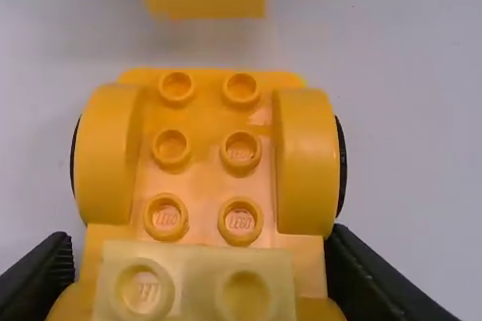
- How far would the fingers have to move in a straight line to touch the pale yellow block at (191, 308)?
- 2.7 cm in a straight line.
